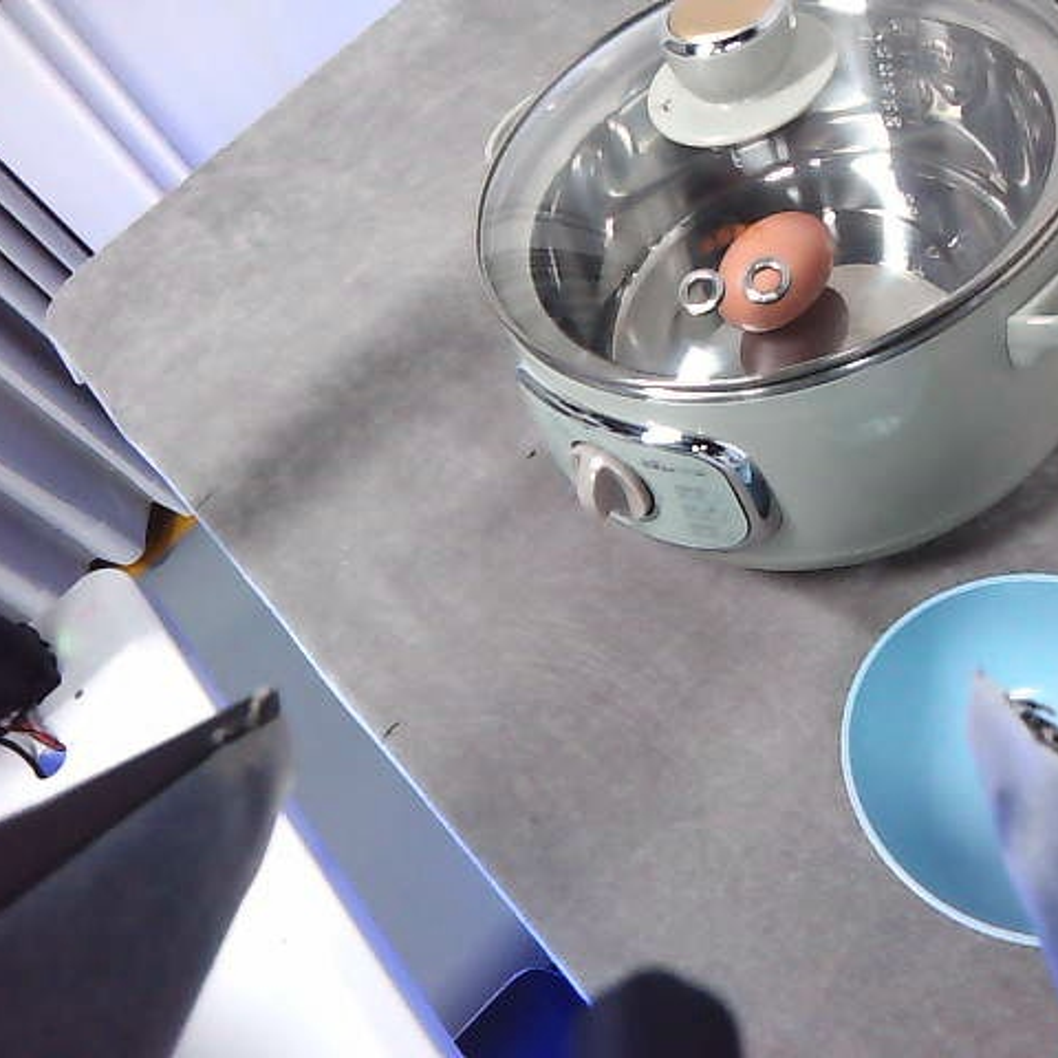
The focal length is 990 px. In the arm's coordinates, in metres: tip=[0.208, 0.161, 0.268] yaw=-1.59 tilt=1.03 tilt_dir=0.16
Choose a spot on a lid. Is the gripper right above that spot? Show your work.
Lid: at (942, 153)
Where the gripper would land: (844, 1048)
Gap right in the picture ≈ 0.089 m
Gap up in the picture ≈ 0.323 m
Picture right, in the arm's axes = (cos(yaw), sin(yaw)) = (cos(-1.59), sin(-1.59)) = (-0.019, -1.000)
Picture up, in the arm's axes = (-sin(yaw), cos(yaw)) = (1.000, -0.019)
Move = gap right · picture right + gap up · picture up = 0.089 · (-0.019, -1.000) + 0.323 · (1.000, -0.019) = (0.321, -0.095) m
Target = tip + move = (0.208, 0.161) + (0.321, -0.095) = (0.529, 0.066) m
Distance to move = √(0.321² + (-0.095)²) = 0.335 m
Lined up (within 0.02 m)? 0.335 ≥ 0.02, so no
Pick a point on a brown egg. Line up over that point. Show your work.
Brown egg: at (790, 241)
Where the gripper would land: (844, 1048)
Gap right in the picture ≈ 0.022 m (as if seen from straight overhead; perspective puts the point's pixel left of the landing spot)
Gap up in the picture ≈ 0.283 m
Picture right, in the arm's axes = (cos(yaw), sin(yaw)) = (cos(-1.59), sin(-1.59)) = (-0.019, -1.000)
Picture up, in the arm's axes = (-sin(yaw), cos(yaw)) = (1.000, -0.019)
Move = gap right · picture right + gap up · picture up = 0.022 · (-0.019, -1.000) + 0.283 · (1.000, -0.019) = (0.283, -0.027) m
Target = tip + move = (0.208, 0.161) + (0.283, -0.027) = (0.491, 0.134) m
Distance to move = √(0.283² + (-0.027)²) = 0.284 m
Lined up already (within 0.02 m)? 0.284 ≥ 0.02, so no
